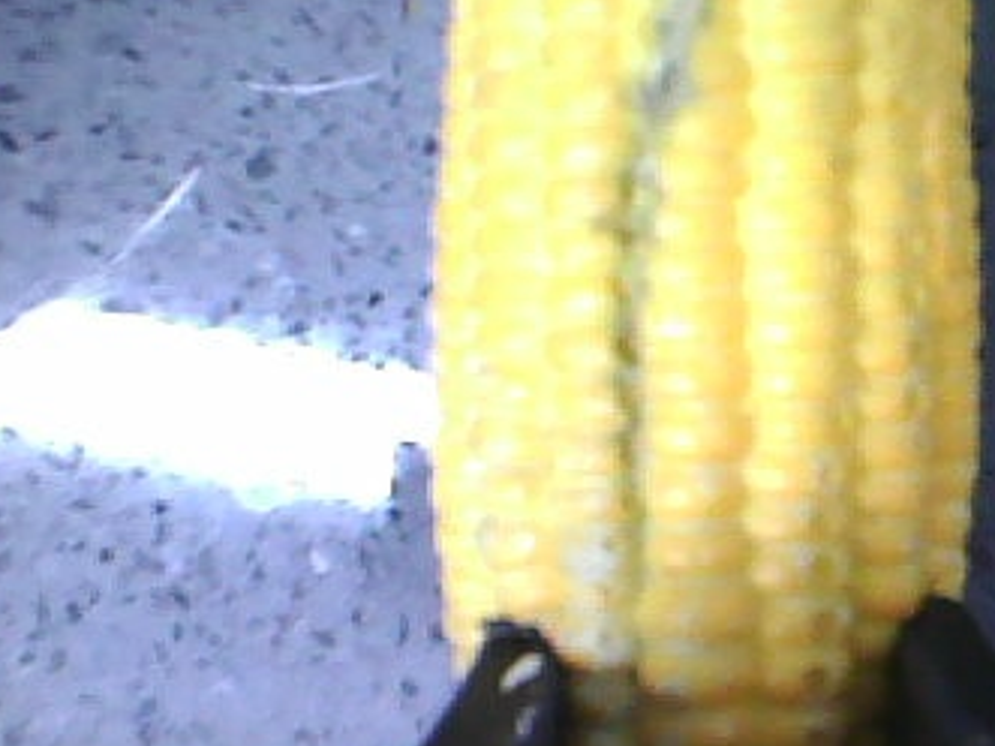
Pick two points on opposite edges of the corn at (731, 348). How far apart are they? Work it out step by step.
True span ≈ 4.3 cm
Edge pixels: (434, 348), (975, 348)
Span in the image = 975 - 434 = 541 px
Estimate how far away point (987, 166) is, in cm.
16.1
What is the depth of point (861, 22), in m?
0.108
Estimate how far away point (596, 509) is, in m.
0.107
